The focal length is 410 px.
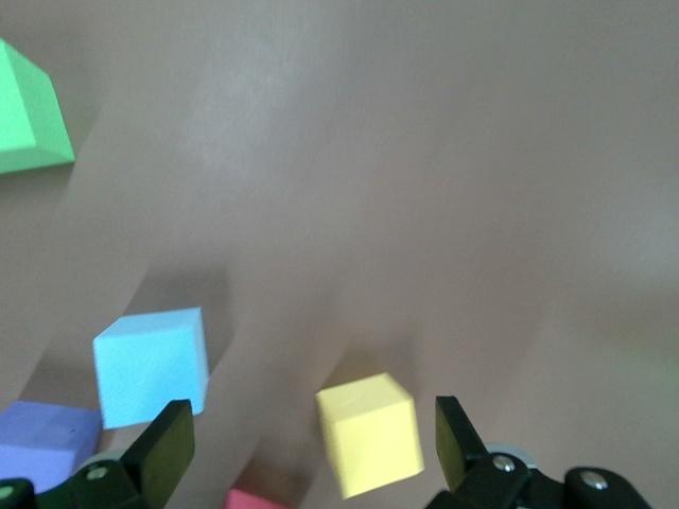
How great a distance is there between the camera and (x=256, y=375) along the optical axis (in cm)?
34.2

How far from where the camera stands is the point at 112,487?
98 millimetres

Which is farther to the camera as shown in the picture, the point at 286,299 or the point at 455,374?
the point at 455,374

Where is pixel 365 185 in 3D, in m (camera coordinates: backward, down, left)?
(-0.350, -0.061, -0.020)

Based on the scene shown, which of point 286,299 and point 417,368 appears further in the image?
point 417,368

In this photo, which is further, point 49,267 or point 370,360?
point 370,360

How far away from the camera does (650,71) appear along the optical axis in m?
0.411

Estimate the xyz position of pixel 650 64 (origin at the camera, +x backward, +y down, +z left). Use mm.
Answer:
(-410, -194, -311)

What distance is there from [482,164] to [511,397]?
228 mm

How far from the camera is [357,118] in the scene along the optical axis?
0.344 metres

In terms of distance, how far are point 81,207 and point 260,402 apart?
0.678 feet

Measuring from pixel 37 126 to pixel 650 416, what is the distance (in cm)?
61.8

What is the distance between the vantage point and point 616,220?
1.364 feet

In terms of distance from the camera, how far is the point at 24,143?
9.37 inches

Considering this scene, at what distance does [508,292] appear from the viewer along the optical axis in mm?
392

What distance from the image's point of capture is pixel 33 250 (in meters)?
0.296

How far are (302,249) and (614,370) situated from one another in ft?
1.170

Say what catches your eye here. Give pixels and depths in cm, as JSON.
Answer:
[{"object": "green cube", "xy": [25, 111], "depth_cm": 23.8}, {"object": "yellow cube", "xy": [368, 433], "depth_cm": 30.5}]
